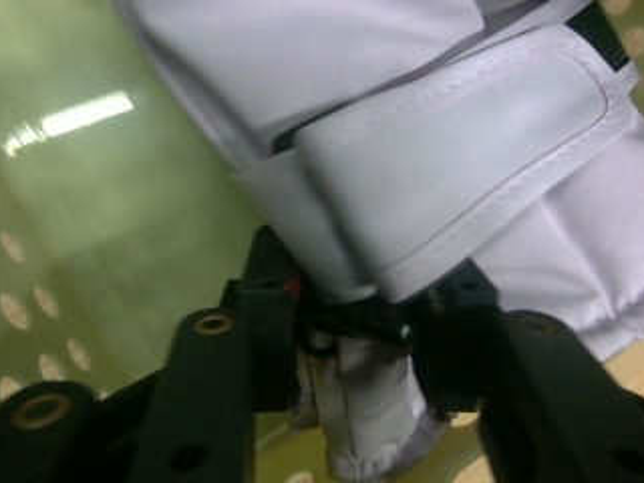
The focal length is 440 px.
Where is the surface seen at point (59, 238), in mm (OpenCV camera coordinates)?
(-72, -1, 117)

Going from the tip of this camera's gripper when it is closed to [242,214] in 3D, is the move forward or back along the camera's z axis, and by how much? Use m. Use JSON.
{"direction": "forward", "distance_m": 0.019}

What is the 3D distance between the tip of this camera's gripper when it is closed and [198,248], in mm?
46

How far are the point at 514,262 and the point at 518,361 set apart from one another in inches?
1.36

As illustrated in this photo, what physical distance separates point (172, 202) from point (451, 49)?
8.7cm

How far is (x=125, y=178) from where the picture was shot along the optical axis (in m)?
0.123

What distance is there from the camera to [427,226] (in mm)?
72

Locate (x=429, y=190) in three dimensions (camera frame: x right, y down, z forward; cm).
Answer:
(1.7, -0.8, 7.2)

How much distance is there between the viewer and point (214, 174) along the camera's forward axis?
131 mm

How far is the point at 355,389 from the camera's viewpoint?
0.280 ft

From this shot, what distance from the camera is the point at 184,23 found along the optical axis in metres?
0.059

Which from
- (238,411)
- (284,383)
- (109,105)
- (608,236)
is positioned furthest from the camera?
(109,105)

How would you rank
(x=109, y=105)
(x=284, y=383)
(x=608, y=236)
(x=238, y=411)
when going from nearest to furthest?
(x=238, y=411) < (x=284, y=383) < (x=608, y=236) < (x=109, y=105)

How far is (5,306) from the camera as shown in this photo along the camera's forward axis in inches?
3.48

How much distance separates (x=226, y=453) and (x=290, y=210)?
39 mm

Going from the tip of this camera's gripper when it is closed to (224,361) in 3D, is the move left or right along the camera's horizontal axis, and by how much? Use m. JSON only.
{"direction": "left", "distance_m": 0.020}

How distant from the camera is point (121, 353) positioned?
0.121m

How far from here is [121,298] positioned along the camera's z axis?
12.2cm

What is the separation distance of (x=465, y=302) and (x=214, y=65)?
0.174 feet

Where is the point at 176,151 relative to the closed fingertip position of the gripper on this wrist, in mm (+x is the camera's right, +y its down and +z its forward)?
(-49, -34, 13)

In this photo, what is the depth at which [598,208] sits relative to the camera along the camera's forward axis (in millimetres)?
93

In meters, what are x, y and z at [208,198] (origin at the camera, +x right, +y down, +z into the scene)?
(-0.034, -0.013, 0.130)

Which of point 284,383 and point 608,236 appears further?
point 608,236

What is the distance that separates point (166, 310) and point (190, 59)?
0.084 metres

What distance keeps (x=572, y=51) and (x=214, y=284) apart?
0.335 feet

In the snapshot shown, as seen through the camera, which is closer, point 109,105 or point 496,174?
point 496,174

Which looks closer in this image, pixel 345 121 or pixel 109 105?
pixel 345 121
